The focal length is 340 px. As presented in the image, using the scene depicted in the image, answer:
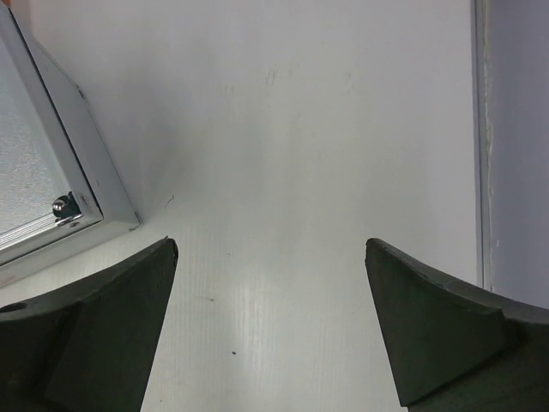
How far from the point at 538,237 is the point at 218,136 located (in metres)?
0.396

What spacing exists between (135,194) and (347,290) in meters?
0.251

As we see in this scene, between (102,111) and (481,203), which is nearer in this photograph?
(102,111)

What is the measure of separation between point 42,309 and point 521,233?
50.3cm

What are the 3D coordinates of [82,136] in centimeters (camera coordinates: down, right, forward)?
(-5.5, -14.9, 25.8)

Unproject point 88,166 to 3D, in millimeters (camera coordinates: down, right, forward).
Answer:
(-29, -132, 236)

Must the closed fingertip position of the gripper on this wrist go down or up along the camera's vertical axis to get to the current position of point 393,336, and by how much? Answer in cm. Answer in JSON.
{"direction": "down", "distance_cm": 2.9}

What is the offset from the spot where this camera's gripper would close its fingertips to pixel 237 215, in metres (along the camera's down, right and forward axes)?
(-0.007, -0.038, 0.211)

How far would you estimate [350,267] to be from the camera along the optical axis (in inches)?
14.86

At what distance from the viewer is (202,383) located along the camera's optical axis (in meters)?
0.339

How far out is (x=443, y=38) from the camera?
42.8cm

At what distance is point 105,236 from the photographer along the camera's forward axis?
0.296 metres

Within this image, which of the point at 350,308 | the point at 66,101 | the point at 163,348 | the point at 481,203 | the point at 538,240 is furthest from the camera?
the point at 481,203

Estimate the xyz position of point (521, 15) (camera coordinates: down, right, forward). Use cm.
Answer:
(-24.9, 32.0, 43.1)

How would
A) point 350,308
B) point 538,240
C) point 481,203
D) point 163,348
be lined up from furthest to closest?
point 481,203
point 538,240
point 350,308
point 163,348

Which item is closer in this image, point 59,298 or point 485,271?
point 59,298

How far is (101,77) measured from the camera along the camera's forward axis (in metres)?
0.349

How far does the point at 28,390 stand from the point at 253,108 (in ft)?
1.128

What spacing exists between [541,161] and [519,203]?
0.187ft

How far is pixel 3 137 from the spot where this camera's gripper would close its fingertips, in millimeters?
162

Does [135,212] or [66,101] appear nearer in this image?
[66,101]

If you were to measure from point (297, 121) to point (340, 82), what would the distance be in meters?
0.073

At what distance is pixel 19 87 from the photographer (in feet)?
0.616

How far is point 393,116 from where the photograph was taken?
1.327 ft

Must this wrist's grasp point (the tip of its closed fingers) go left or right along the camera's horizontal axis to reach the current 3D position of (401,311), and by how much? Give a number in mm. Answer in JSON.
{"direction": "right", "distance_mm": 43}

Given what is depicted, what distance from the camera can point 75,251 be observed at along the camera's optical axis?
300 millimetres

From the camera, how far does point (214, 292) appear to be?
0.349 meters
